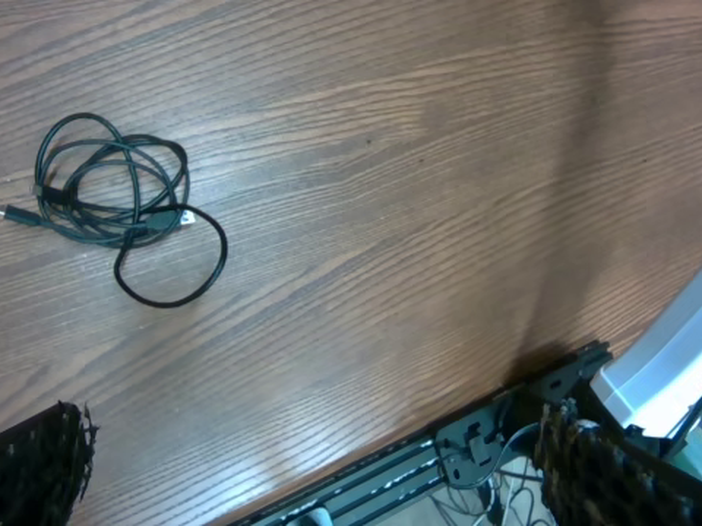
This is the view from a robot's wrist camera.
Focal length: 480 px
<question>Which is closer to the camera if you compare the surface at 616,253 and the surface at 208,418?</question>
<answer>surface at 208,418</answer>
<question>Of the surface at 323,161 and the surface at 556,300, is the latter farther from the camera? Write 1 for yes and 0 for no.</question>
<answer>1</answer>
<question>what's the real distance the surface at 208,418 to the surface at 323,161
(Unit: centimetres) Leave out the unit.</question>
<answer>27.5</answer>
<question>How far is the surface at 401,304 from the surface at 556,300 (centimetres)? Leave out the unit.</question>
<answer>20.2</answer>
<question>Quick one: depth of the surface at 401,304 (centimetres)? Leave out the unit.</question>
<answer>50.9</answer>
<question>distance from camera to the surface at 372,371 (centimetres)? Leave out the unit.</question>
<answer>49.8</answer>
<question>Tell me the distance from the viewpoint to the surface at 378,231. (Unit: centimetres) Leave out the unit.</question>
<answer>50.0</answer>
